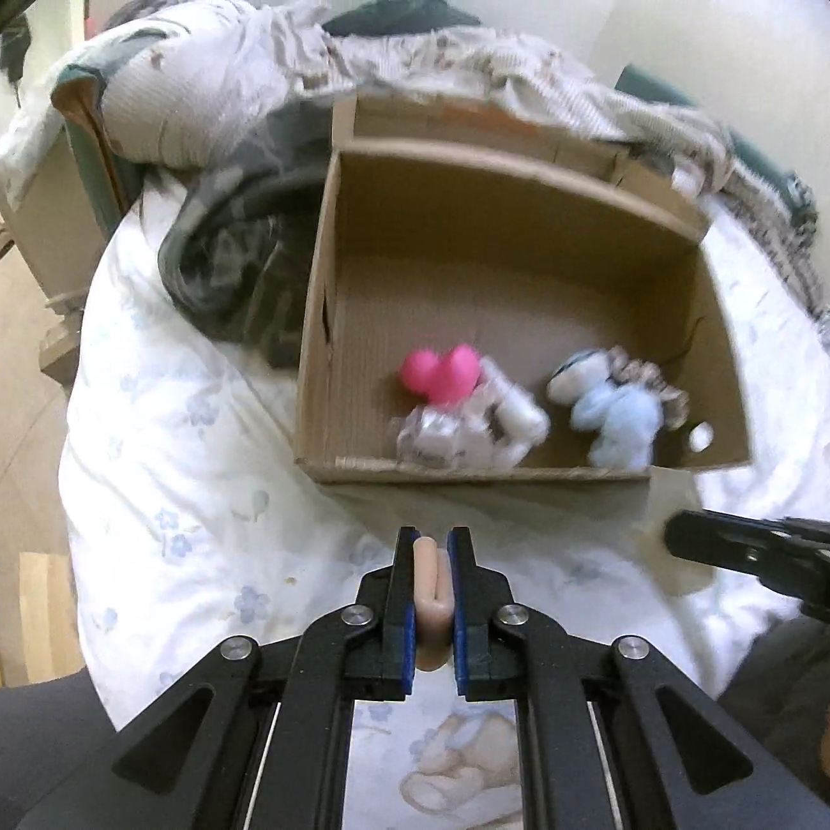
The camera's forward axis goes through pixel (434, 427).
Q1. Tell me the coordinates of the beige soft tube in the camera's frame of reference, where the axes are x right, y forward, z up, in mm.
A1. (1, 91, -39)

